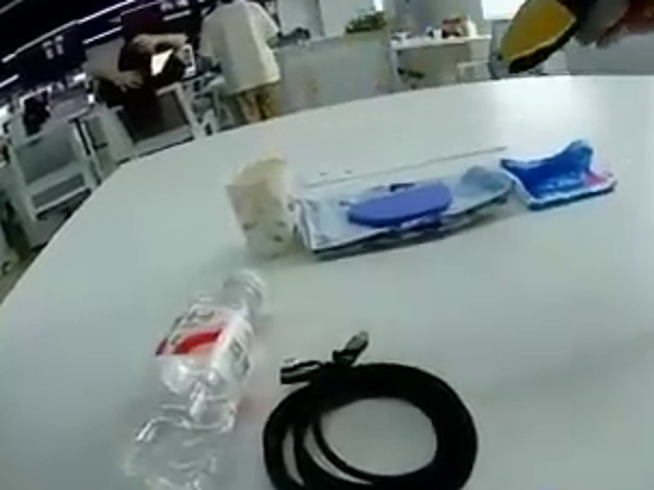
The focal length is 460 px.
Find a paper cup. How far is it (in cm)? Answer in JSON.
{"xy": [264, 201], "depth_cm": 39.5}
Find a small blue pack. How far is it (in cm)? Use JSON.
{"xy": [562, 178], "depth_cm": 45.0}
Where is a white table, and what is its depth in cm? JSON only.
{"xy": [650, 316], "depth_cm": 26.7}
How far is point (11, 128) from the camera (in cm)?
240.6
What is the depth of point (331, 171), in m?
0.613
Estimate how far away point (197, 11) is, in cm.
285.7
